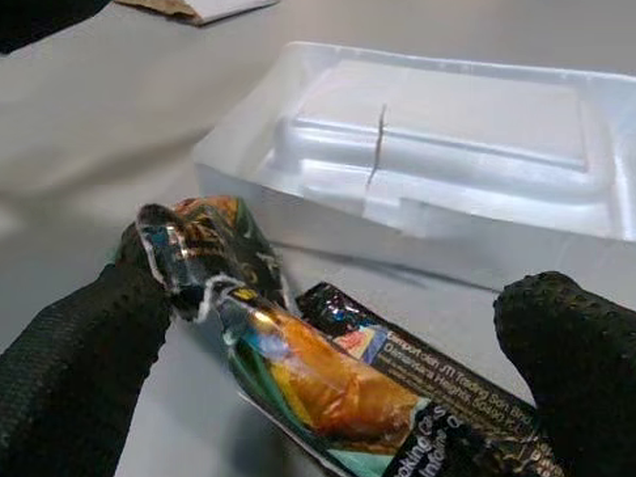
**How far does the camera sit from the point @ (x=330, y=391)?**
10.5 centimeters.

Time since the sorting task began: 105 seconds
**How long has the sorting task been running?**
105 seconds

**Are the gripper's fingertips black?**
Yes, the gripper's fingertips are black.

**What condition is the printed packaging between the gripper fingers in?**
Crumpled and torn

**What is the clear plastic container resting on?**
The clear plastic container is resting on a pale grey surface.

